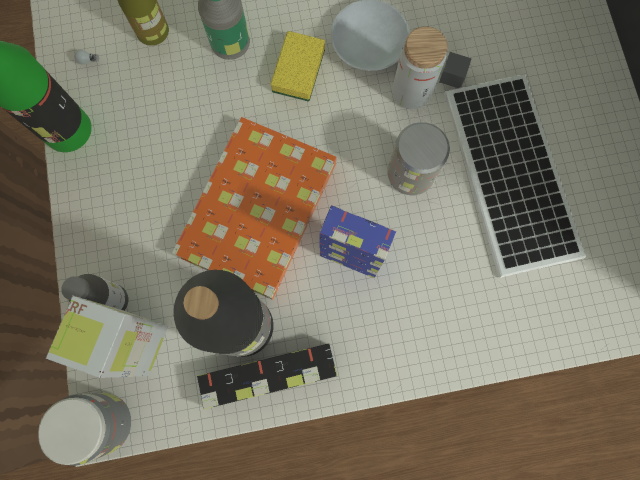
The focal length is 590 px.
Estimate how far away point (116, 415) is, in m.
0.77
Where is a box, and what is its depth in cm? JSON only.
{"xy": [266, 376], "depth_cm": 80.4}
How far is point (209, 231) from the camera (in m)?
0.86
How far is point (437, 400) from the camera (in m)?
1.68
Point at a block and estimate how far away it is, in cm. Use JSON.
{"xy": [455, 70], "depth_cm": 90.5}
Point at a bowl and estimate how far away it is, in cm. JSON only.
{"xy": [369, 34], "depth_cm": 95.3}
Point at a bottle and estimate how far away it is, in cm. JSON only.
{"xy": [95, 290], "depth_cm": 76.0}
